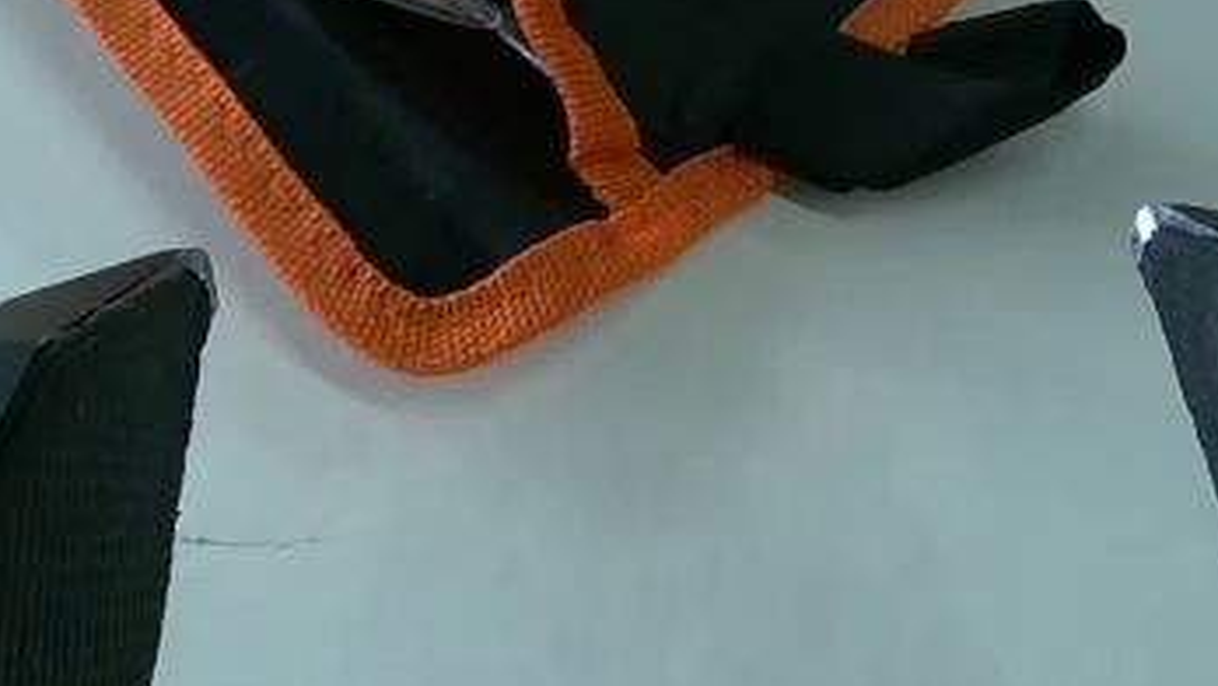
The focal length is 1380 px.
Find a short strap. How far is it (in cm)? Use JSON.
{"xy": [964, 71], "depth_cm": 18.3}
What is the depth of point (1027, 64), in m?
0.181
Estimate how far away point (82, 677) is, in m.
0.076
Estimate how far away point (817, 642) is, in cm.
15.2
